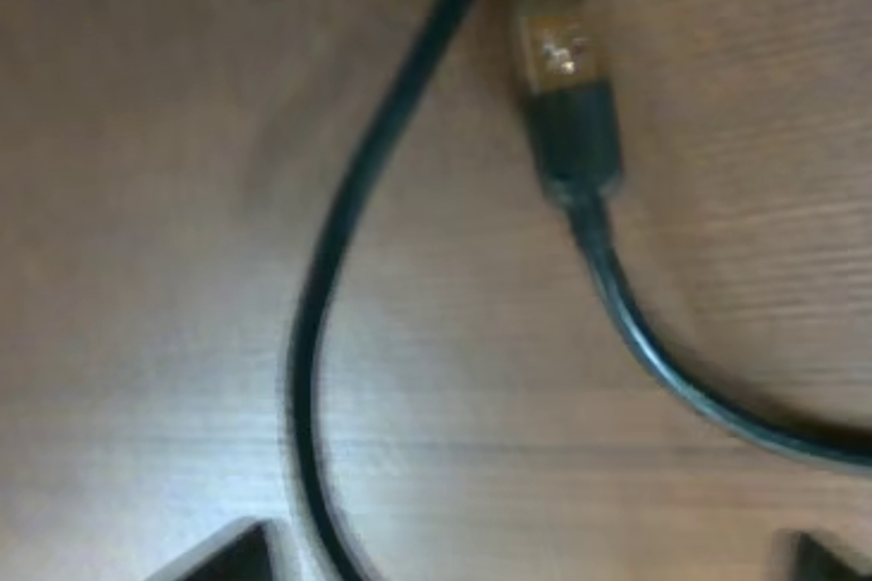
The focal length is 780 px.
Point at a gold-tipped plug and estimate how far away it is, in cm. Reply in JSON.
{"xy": [560, 56], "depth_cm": 13.5}
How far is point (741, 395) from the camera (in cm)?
15.8
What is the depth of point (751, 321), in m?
0.150
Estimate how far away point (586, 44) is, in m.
0.135
